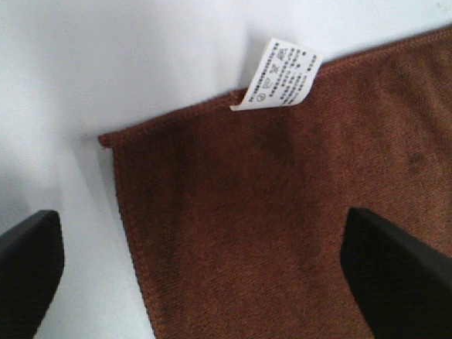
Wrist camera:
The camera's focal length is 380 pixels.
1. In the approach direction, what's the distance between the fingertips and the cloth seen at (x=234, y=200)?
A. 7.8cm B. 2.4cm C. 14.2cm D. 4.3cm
D.
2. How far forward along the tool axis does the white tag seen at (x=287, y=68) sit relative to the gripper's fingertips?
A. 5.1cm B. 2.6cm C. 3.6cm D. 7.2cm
A.
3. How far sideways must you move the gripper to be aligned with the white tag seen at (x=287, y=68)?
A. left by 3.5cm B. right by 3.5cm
B.
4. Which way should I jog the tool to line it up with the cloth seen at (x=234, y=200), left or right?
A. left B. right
B.
